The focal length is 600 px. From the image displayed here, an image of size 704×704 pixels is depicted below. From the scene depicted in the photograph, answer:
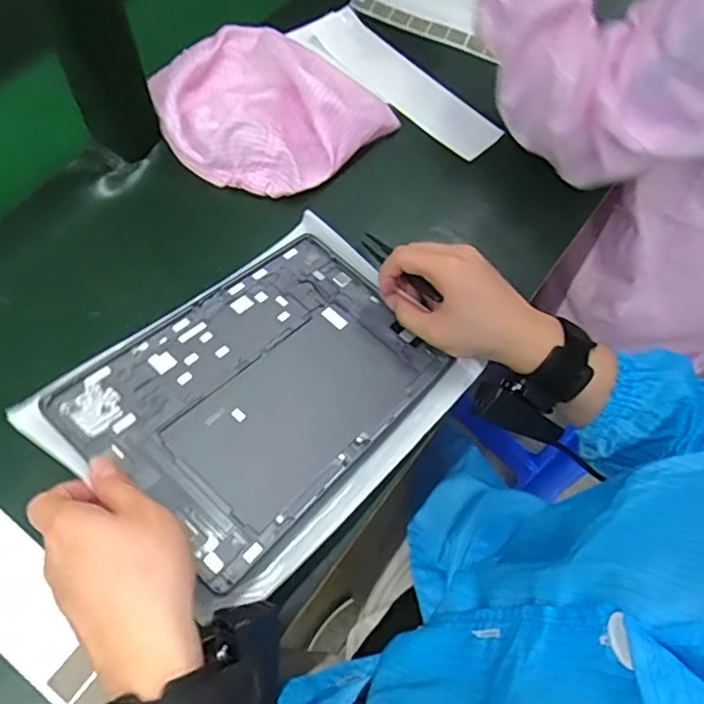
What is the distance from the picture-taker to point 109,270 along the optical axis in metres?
0.500

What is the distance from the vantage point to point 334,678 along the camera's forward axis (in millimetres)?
483

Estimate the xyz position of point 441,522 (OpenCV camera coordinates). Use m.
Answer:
(0.087, 0.166, 0.581)

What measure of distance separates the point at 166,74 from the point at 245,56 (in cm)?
9.3

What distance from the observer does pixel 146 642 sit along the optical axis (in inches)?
10.81

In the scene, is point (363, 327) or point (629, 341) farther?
point (629, 341)

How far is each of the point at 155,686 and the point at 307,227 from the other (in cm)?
36.6

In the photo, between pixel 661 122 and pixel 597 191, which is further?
pixel 597 191

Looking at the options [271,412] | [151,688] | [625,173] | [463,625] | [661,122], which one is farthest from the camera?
[625,173]

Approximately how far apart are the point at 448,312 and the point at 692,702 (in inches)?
11.47

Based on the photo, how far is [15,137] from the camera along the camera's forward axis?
0.545 meters

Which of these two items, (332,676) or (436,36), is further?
(436,36)

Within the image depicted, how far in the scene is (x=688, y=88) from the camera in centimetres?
44.8

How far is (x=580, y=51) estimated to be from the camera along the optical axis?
0.496 m

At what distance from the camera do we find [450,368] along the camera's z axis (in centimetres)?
48.1

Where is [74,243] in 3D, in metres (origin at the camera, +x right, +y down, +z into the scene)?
(-0.230, -0.090, 0.497)

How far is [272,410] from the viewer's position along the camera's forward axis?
42.1cm

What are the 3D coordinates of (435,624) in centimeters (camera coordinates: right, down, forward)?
(5.5, 18.0, 39.5)

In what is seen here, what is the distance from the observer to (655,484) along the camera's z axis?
31.6 cm

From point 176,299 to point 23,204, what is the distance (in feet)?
0.496

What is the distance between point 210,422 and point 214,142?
0.255 metres

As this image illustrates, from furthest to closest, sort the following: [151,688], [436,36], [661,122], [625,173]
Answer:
1. [436,36]
2. [625,173]
3. [661,122]
4. [151,688]
